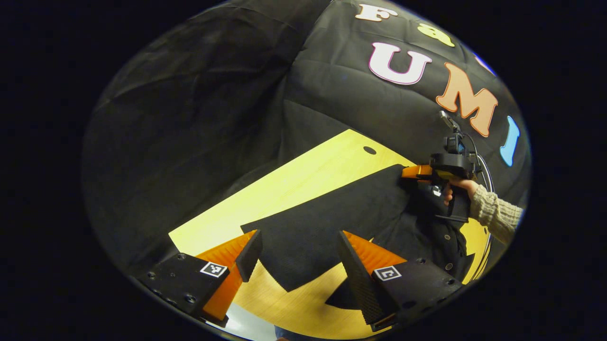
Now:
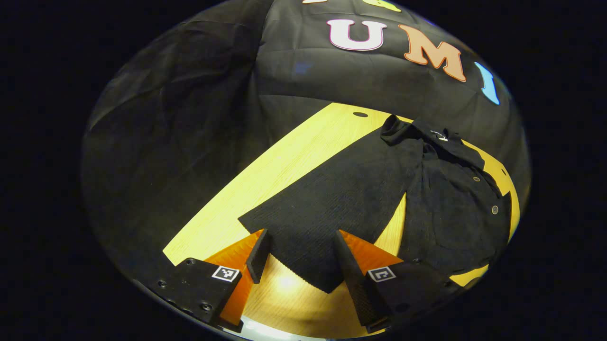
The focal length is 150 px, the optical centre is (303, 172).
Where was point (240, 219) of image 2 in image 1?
[242, 226]
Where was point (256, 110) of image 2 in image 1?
[277, 113]
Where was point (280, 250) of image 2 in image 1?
[265, 256]
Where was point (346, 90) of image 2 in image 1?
[366, 119]
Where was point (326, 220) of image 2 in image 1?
[304, 243]
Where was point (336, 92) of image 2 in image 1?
[357, 119]
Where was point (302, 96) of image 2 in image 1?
[325, 113]
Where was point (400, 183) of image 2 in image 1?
[372, 230]
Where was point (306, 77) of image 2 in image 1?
[334, 97]
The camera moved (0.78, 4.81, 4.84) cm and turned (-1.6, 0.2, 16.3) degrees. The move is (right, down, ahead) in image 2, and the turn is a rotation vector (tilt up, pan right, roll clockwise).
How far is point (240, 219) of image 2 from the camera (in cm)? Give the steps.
In image 1: (242, 226)
Lens distortion: too large to triangulate
Estimated depth ≈ 14.7 cm
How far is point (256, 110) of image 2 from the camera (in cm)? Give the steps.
In image 1: (277, 113)
Lens distortion: too large to triangulate
Estimated depth ≈ 78.1 cm
